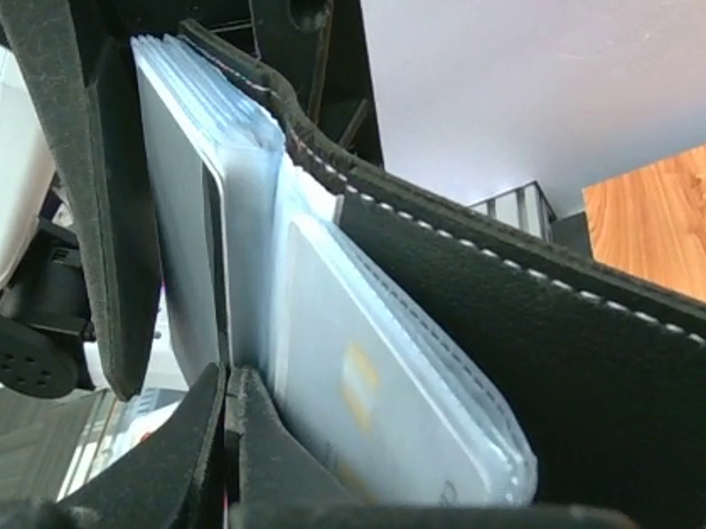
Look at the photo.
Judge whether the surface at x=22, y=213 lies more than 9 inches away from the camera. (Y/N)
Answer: Y.
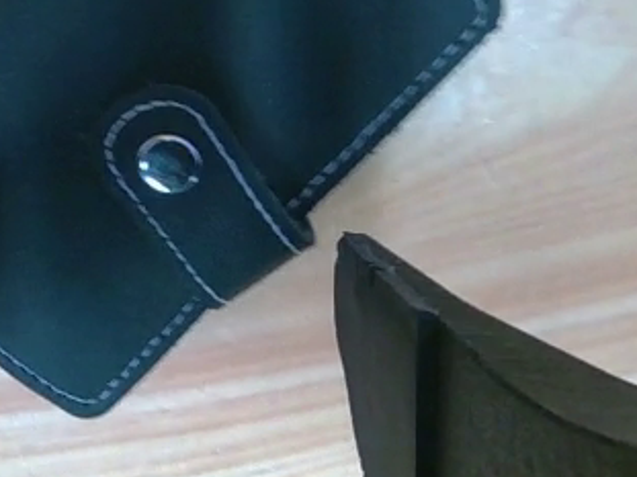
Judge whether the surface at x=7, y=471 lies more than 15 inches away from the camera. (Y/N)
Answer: N.
